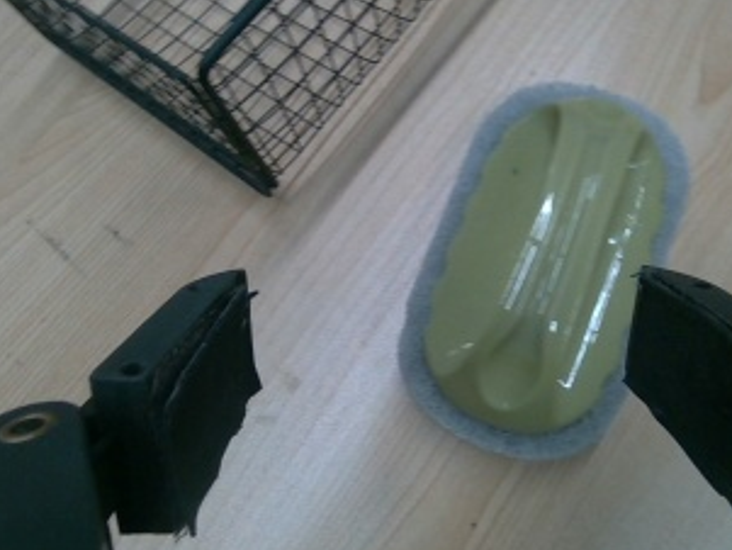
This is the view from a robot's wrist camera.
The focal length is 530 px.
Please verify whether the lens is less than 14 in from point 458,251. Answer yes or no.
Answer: Yes.
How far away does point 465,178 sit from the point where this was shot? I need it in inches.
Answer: 8.2 in.
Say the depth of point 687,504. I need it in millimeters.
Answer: 173 mm.
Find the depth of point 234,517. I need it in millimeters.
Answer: 193 mm.
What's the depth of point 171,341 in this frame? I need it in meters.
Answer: 0.073 m.
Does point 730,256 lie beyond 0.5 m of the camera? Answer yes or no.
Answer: No.
